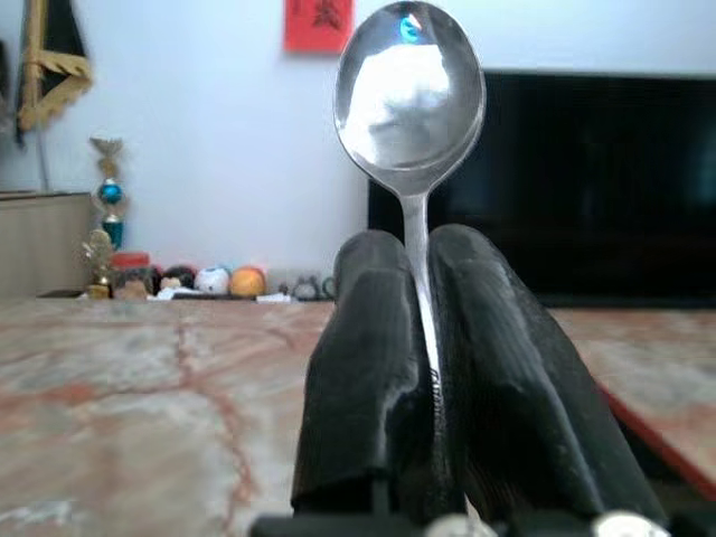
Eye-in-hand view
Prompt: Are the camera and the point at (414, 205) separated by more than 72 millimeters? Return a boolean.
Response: True

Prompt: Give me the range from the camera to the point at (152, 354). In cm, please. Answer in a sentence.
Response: The point at (152, 354) is at a depth of 55 centimeters.

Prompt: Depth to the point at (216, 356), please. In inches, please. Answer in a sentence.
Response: The camera is separated from the point at (216, 356) by 22 inches.

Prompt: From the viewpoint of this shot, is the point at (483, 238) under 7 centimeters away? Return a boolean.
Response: False

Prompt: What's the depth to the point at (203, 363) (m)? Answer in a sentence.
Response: The range from the camera to the point at (203, 363) is 0.53 meters.

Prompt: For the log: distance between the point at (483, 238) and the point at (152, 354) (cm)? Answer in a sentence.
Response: The 3D distance between the point at (483, 238) and the point at (152, 354) comes to 55 centimeters.

